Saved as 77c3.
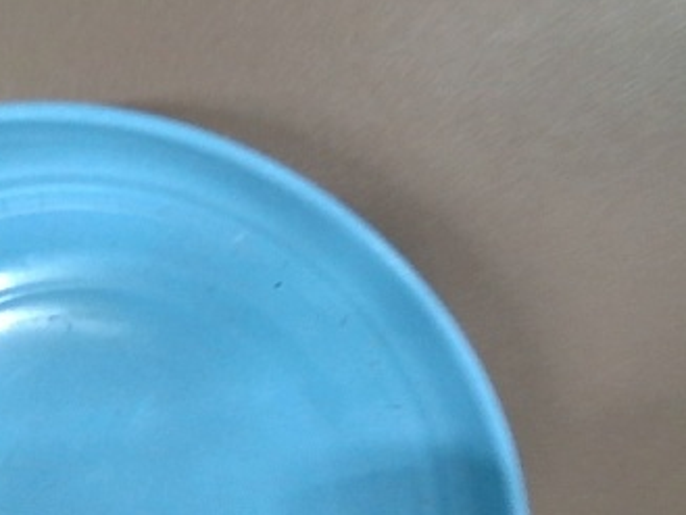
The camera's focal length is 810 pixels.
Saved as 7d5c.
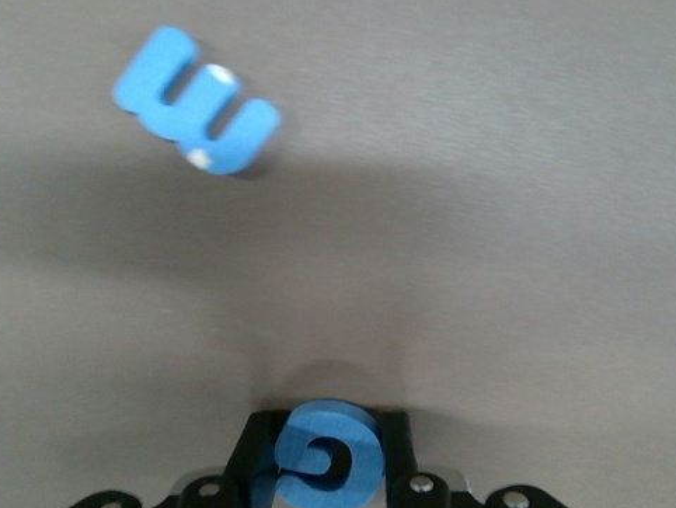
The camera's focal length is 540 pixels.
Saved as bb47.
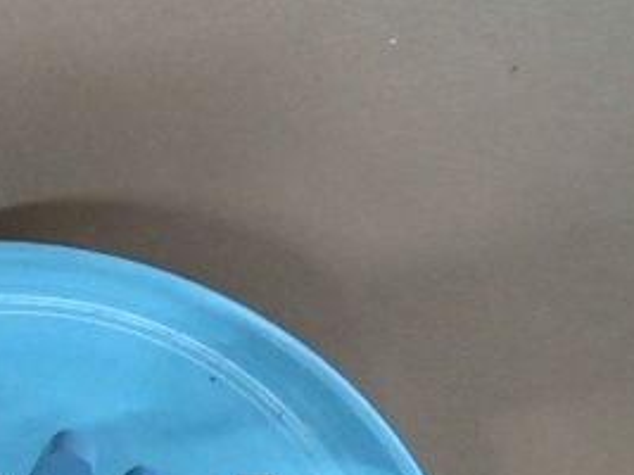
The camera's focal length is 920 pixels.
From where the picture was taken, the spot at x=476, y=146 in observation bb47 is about 20.3 centimetres away.
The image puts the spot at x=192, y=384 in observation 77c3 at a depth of 18.2 centimetres.
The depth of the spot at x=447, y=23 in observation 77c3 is 18.0 centimetres.
